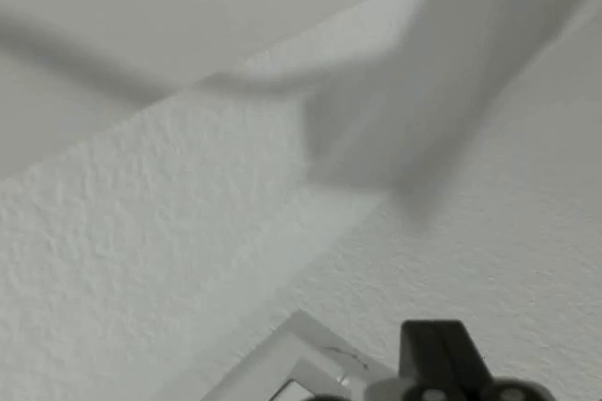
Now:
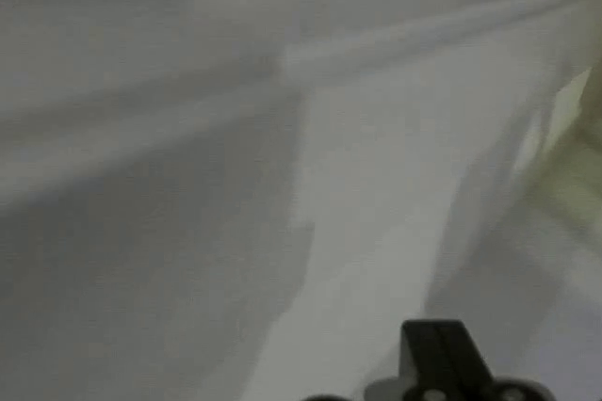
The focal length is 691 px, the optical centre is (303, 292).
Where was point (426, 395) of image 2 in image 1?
on the gripper
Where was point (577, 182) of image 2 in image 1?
out of view
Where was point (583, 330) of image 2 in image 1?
out of view
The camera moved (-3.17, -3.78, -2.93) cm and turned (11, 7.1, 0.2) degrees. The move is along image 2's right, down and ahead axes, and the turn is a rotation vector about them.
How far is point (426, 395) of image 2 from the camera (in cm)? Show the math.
Match in image 1: it moves with the camera, so can't triangulate
Estimated depth: about 12.9 cm
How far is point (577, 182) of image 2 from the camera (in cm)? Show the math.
Match in image 1: out of view, so can't triangulate
Estimated depth: about 81.0 cm
